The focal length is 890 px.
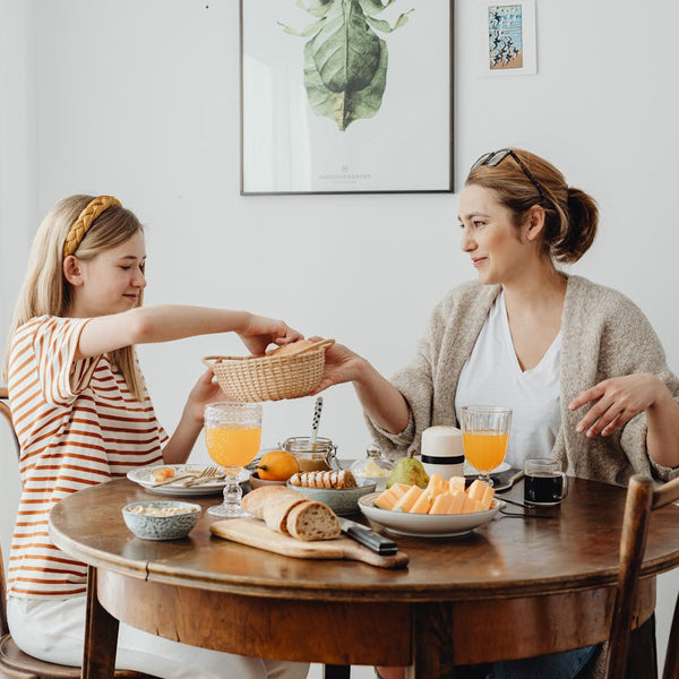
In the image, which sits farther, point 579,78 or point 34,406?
point 579,78

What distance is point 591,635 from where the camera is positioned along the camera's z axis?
119 centimetres

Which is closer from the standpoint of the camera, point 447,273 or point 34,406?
point 34,406

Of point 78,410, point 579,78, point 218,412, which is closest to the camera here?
point 218,412

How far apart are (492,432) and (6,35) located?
6.74 ft

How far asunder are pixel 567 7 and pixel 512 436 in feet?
4.36

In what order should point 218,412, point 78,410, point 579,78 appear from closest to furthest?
point 218,412 → point 78,410 → point 579,78

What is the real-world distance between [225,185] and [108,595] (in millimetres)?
1764

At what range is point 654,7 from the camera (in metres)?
2.57

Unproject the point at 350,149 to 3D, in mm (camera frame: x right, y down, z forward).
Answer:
(34, -591, 2764)

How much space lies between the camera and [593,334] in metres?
2.09

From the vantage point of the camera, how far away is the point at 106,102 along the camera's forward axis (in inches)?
114

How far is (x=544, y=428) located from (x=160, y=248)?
1432mm

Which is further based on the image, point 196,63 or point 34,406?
point 196,63

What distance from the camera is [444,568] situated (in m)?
1.15

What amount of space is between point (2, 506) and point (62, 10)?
160cm

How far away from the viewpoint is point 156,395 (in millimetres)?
2928

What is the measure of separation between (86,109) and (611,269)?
5.74 ft

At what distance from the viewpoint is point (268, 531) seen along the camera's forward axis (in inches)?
50.9

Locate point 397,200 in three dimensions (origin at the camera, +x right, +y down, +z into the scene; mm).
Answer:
(181, -430, 2752)

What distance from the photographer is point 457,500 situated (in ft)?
4.29

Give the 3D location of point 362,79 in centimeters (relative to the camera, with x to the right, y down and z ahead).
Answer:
(7, -80, 273)

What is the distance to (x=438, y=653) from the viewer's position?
111 cm
